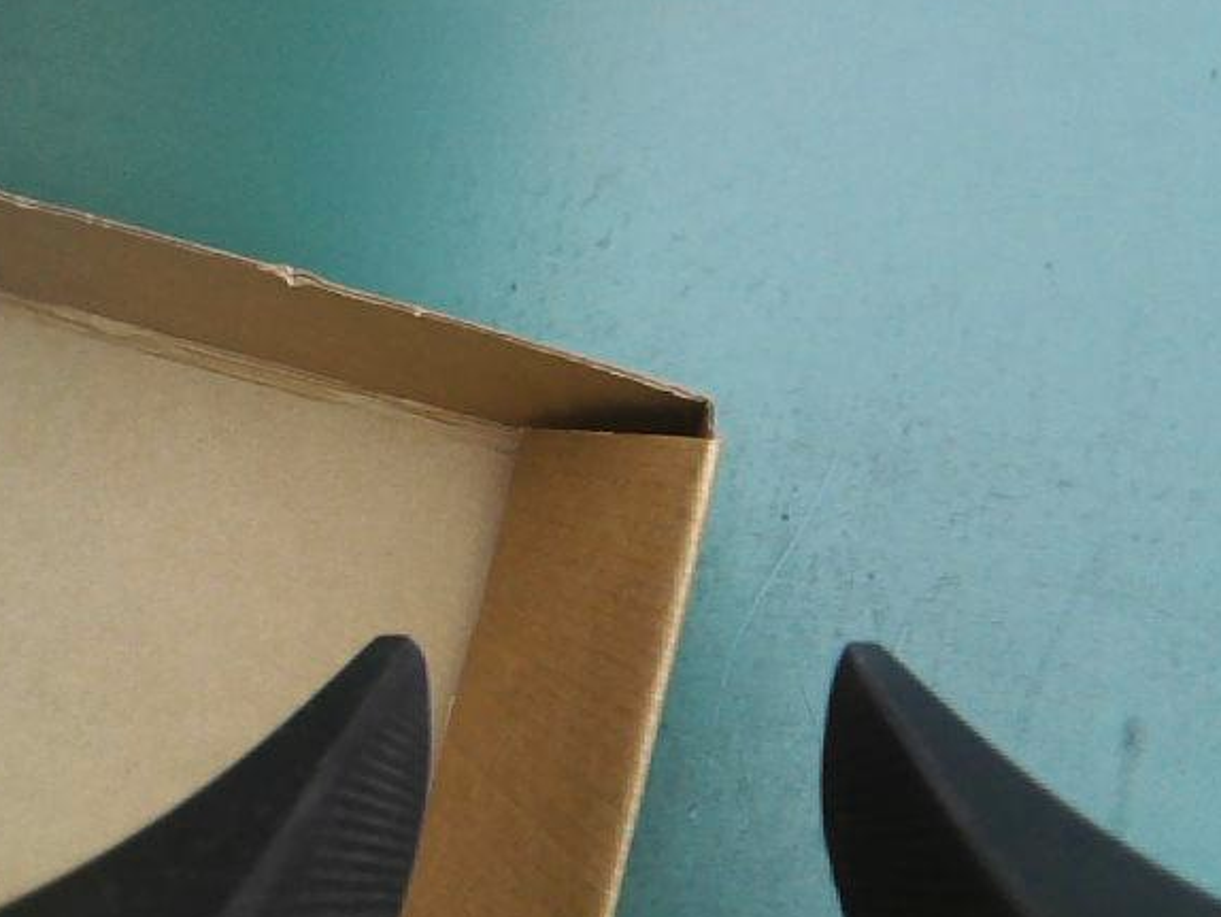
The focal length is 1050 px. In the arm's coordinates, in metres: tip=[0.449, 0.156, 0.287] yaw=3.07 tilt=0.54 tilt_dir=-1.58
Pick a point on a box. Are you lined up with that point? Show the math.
Box: at (226, 467)
Where the gripper would land: (635, 677)
Gap right in the picture ≈ -0.127 m
Gap up in the picture ≈ 0.056 m
Picture right, in the arm's axes = (cos(yaw), sin(yaw)) = (cos(3.07), sin(3.07)) = (-0.997, 0.072)
Picture up, in the arm's axes = (-sin(yaw), cos(yaw)) = (-0.072, -0.997)
Move = gap right * picture right + gap up * picture up = -0.127 * (-0.997, 0.072) + 0.056 * (-0.072, -0.997) = (0.123, -0.065) m
Target = tip + move = (0.449, 0.156) + (0.123, -0.065) = (0.572, 0.091) m
Distance to move = sqrt(0.123^2 + (-0.065)^2) = 0.139 m
Lined up (within 0.02 m)? 0.139 >= 0.02, so no
